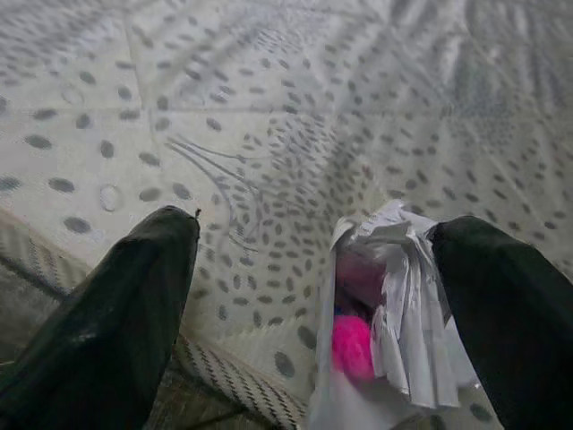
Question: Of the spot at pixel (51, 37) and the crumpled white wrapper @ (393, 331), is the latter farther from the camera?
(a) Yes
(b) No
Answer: b

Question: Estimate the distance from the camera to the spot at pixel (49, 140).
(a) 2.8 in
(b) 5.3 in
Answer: b

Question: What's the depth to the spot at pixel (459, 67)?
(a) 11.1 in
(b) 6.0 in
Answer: a

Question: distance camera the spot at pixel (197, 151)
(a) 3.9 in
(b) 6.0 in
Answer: b

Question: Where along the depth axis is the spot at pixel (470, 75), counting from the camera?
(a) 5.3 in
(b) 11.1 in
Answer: b

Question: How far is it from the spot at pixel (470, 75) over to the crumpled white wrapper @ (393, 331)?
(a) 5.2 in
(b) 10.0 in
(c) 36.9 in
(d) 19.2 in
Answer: b

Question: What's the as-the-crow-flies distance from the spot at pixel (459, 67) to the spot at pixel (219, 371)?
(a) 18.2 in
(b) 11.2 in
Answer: b

